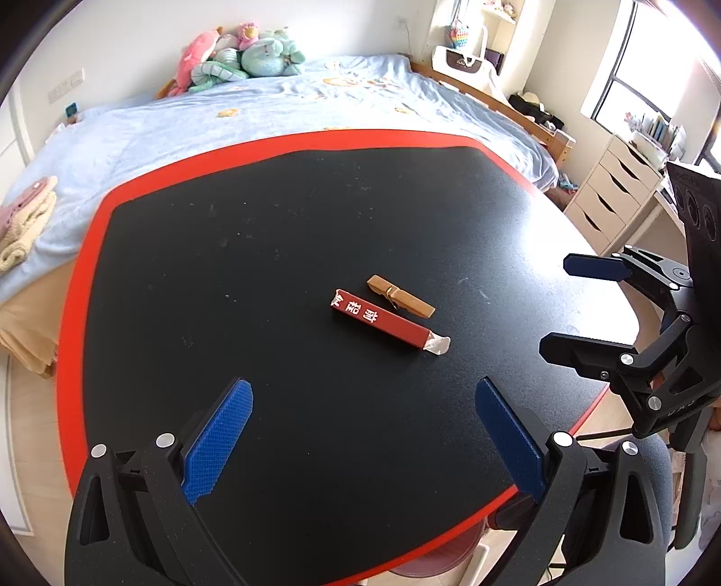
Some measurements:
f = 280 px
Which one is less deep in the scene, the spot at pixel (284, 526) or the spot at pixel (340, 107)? The spot at pixel (284, 526)
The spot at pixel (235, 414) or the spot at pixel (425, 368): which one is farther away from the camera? The spot at pixel (425, 368)
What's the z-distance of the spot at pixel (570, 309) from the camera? 26.3cm
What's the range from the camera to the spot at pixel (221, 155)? 32.7cm
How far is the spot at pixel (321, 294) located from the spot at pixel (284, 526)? 17.8cm
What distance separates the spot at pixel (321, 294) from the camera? 22.5cm
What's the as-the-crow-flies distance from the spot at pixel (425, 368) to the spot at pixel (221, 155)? 39.2cm
